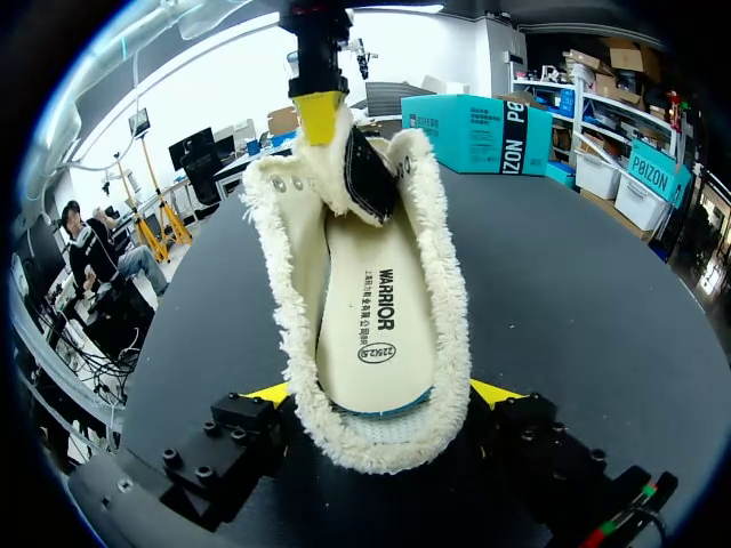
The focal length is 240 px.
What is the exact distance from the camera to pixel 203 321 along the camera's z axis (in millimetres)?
162

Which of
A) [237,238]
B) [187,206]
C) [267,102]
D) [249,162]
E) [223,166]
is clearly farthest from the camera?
[187,206]

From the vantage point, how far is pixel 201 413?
104 mm

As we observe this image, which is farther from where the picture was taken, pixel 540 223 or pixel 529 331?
pixel 540 223

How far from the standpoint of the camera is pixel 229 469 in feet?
0.129

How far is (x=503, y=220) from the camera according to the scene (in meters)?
0.237

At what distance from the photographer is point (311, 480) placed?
83 mm

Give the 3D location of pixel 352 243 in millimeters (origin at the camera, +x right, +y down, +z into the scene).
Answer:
(-18, -29, 144)

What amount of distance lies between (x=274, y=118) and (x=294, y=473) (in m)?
1.987

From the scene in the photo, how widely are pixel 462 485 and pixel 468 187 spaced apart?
0.350m

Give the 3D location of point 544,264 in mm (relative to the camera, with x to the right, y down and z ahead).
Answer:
(147, -24, 180)

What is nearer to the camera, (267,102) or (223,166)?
(223,166)

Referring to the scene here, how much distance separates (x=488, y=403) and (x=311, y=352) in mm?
69

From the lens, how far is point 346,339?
10.6cm

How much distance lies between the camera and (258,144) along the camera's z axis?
4.196 ft

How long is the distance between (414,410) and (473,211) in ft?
0.796

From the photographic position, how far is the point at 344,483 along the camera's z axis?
0.269ft
